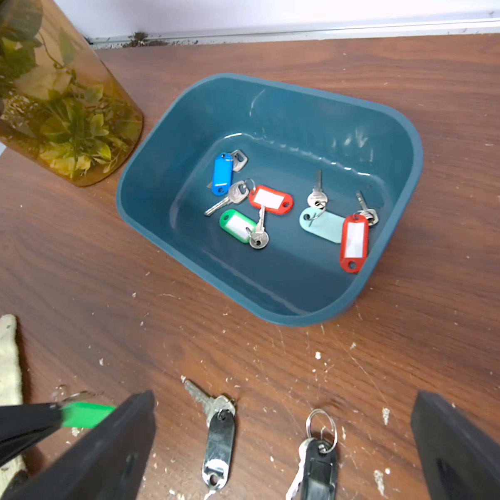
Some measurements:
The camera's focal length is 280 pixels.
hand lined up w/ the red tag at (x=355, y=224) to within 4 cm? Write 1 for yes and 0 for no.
0
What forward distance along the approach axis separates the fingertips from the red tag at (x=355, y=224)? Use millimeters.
165 mm
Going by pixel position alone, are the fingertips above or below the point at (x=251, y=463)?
above
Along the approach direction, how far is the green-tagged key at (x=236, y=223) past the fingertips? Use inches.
8 in
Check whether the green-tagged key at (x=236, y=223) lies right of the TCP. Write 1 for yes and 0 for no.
0
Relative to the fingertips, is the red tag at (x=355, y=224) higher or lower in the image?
higher
